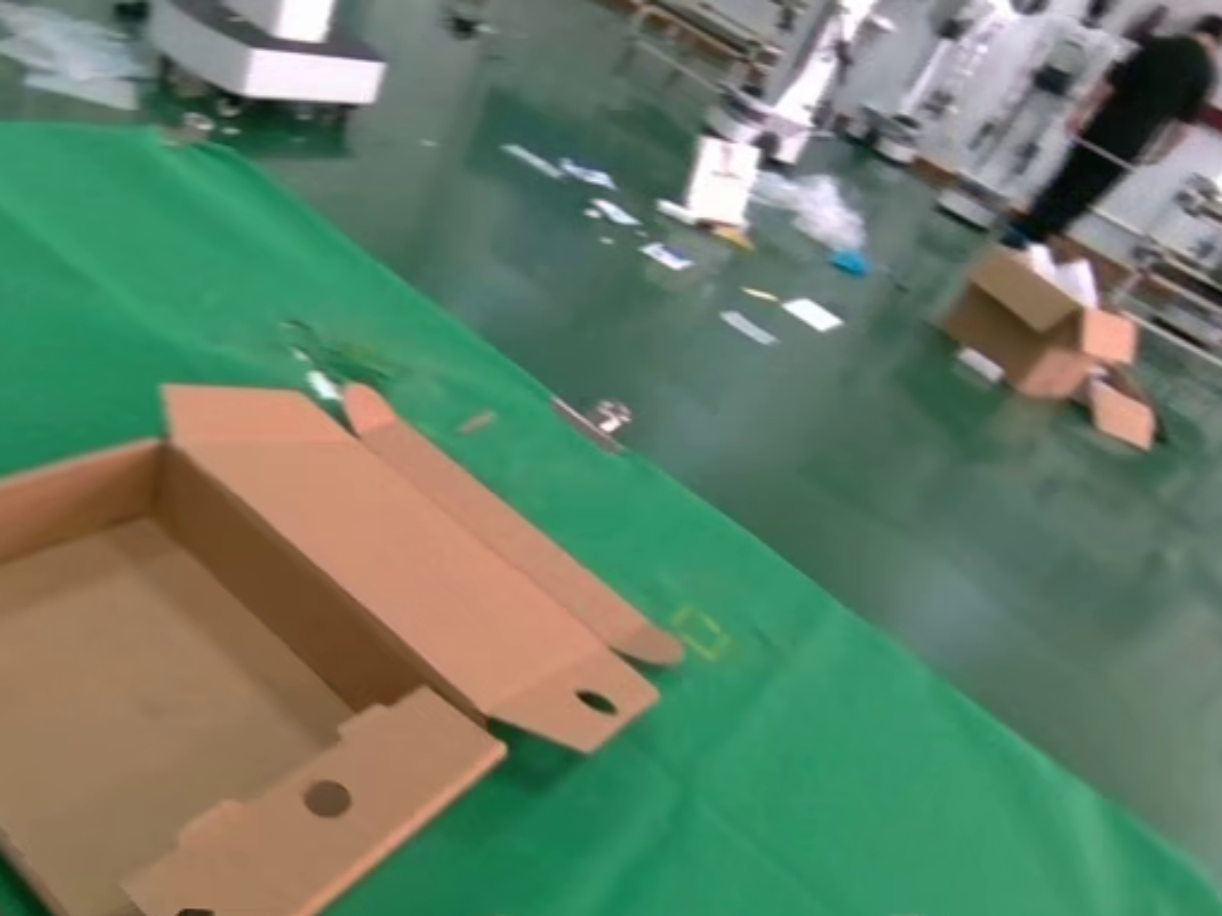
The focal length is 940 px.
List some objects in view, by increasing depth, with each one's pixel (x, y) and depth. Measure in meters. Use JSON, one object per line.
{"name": "white paper sheet", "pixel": [101, 92], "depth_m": 2.757}
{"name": "open brown cardboard box", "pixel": [1046, 343], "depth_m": 3.586}
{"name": "clear plastic bag", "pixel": [821, 211], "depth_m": 4.788}

